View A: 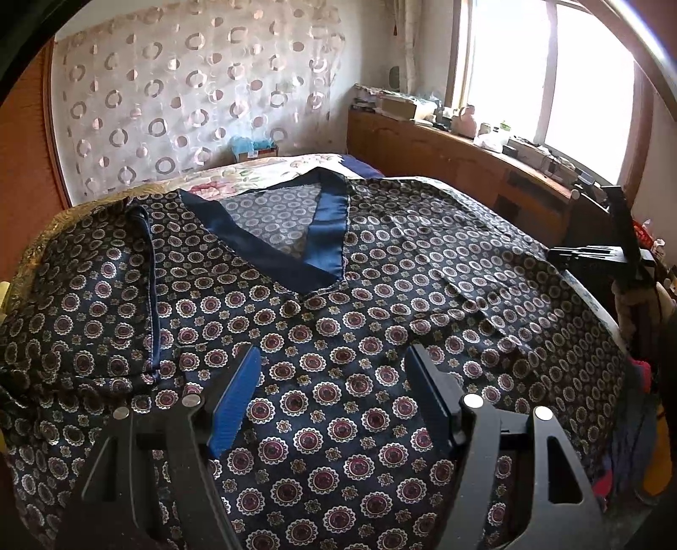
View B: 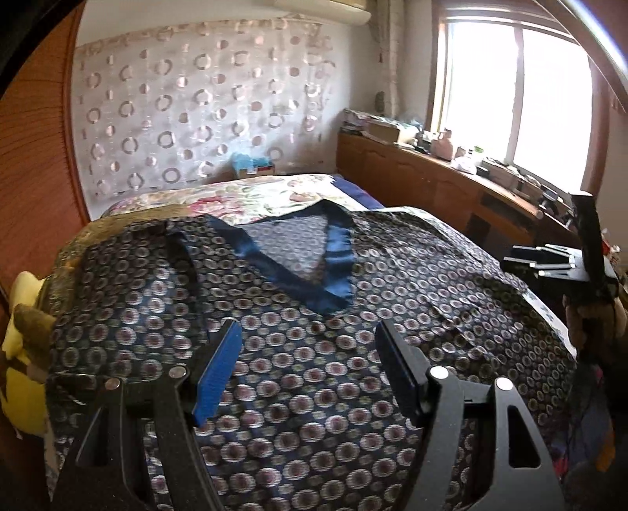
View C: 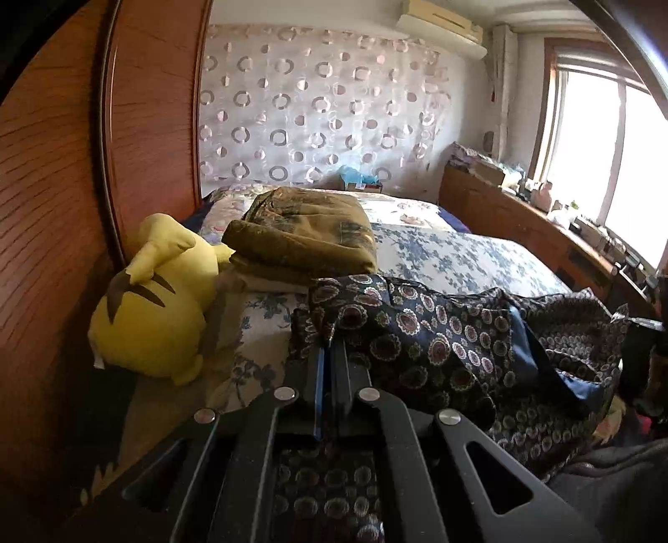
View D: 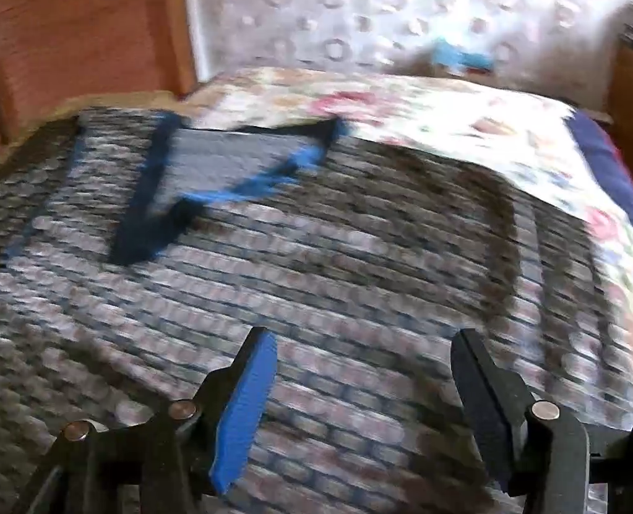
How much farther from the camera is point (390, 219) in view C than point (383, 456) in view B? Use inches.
44 inches
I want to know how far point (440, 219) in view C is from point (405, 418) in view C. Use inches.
59 inches
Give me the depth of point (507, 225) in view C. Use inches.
57 inches
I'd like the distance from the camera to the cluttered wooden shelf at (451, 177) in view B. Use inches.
46 inches
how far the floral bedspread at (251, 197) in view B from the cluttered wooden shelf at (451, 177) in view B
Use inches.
45 inches
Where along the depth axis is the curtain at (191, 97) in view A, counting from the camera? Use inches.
49 inches
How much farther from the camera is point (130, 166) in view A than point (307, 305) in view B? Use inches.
42 inches
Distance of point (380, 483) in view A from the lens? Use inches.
4 inches
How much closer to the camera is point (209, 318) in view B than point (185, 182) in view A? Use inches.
32 inches
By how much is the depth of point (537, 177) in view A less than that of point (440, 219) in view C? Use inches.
20 inches
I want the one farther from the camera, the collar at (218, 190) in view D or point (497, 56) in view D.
point (497, 56) in view D
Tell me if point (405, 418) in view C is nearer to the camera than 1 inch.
no
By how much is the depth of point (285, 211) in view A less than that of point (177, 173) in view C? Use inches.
23 inches
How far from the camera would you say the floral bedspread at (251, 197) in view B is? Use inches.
44 inches
